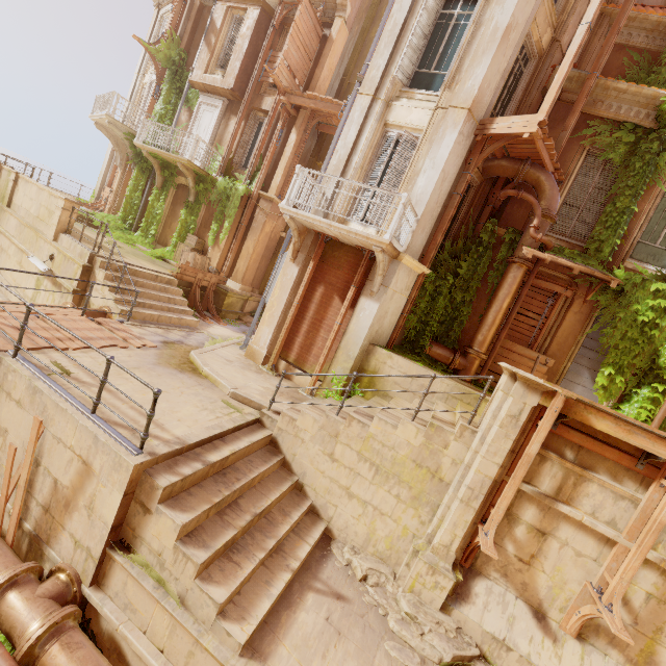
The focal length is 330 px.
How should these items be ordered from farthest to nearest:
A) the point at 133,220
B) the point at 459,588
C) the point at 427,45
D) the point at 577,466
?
the point at 133,220 > the point at 427,45 > the point at 459,588 > the point at 577,466

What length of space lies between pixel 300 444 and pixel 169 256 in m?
12.9

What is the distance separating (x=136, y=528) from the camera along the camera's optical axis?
4.70 metres

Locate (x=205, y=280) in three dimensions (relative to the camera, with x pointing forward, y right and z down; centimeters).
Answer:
(1391, -533, -220)

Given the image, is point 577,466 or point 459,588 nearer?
point 577,466

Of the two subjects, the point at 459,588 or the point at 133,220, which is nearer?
the point at 459,588

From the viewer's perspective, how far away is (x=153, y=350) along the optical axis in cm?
841

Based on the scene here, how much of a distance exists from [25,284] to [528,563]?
17.0 metres

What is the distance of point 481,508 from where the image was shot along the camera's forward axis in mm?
5707

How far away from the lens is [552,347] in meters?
9.88

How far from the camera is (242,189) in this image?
587 inches

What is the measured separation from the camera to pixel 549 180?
9039mm

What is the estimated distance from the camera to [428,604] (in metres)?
5.70

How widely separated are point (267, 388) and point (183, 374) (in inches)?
80.9

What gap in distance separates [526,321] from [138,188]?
62.6 feet

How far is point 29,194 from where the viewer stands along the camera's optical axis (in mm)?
13164

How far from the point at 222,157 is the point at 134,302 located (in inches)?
386

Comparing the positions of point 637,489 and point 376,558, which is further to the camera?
point 376,558

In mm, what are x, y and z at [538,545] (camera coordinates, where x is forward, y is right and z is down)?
(5594, 3452, 3575)

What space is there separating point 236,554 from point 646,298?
37.9 ft

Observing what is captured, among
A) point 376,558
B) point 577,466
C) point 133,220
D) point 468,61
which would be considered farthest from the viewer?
point 133,220

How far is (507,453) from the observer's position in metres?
5.45

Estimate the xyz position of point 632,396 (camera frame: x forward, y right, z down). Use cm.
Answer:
(925, 831, 178)
